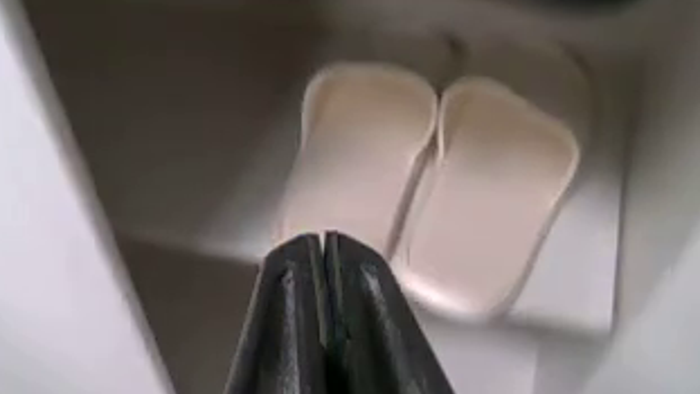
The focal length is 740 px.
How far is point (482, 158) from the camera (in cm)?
50.3
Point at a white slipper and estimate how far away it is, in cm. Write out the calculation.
Pixel: (496, 178)
Edge pixels: (421, 181), (549, 224)
Size in pixels = √((549 - 421)² + (224 - 181)²) = 135 px
Real size ≈ 8.8 cm
Distance = focal length · real size / size in pixels = 740 · 8.8 / 135 = 48.2 cm
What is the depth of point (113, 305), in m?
0.467
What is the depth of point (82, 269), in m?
0.438
